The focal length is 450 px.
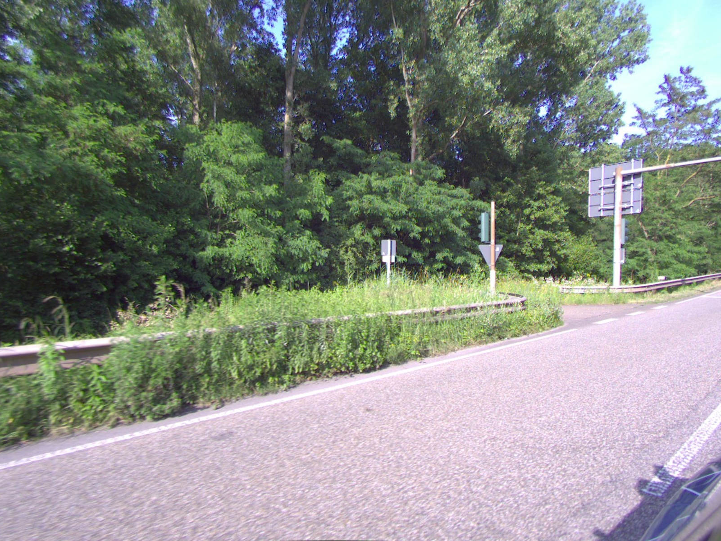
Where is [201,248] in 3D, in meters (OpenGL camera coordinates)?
(-7.29, 0.96, -20.11)

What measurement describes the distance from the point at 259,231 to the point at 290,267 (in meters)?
2.43

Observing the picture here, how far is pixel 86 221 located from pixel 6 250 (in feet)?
8.43

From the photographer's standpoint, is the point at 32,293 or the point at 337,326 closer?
the point at 337,326

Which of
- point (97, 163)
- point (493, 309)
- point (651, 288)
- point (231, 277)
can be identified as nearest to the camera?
point (493, 309)

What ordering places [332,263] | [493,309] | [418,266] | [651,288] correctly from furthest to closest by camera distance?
[418,266] → [332,263] → [651,288] → [493,309]

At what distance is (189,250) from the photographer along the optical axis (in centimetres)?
1827

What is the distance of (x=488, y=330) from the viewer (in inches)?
366

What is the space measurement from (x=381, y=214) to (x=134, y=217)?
43.5 ft

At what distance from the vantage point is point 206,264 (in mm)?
20699

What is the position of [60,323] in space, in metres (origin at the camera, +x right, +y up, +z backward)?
(-8.61, -1.48, -12.42)

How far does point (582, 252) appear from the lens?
135ft

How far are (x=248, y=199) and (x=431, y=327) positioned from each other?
13.2 metres

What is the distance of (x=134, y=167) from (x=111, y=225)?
2884mm

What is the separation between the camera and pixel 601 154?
55.0 m

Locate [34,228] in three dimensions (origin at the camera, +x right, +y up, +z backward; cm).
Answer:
(-1045, 128, -1381)

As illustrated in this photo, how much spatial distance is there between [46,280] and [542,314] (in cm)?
1337

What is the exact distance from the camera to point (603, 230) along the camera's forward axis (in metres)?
50.3

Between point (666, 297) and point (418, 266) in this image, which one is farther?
point (418, 266)

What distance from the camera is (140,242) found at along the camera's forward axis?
14.6 meters

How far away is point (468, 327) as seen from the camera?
355 inches

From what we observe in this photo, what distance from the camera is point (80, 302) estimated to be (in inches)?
523

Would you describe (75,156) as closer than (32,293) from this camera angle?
No
